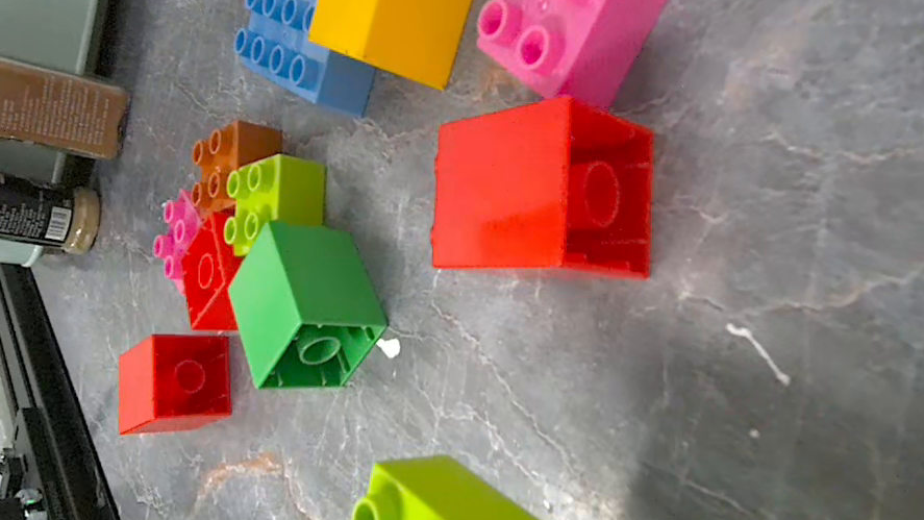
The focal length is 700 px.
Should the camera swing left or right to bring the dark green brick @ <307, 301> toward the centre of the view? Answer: Left
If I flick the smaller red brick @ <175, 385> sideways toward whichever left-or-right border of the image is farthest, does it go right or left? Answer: Right
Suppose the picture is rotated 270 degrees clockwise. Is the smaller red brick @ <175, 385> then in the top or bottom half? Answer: Bottom
